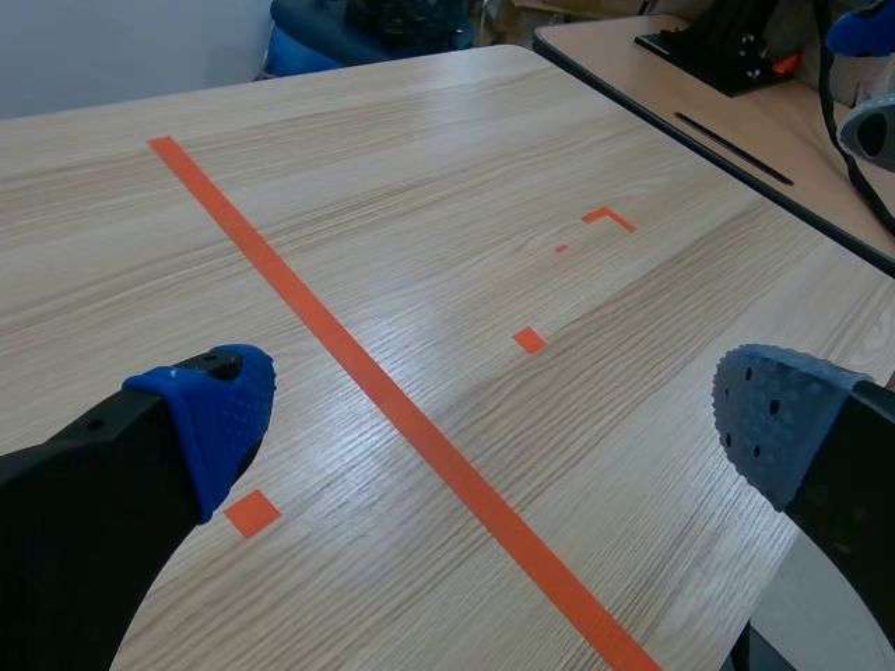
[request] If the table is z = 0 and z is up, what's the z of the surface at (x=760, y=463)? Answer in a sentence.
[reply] It's 202 millimetres up.
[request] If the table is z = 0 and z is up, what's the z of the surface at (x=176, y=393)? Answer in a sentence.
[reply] It's 198 millimetres up.
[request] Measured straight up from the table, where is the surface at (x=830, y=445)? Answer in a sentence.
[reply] It's 217 millimetres up.
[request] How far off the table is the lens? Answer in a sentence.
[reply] It's 277 millimetres up.
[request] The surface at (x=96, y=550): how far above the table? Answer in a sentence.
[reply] Its height is 196 millimetres.
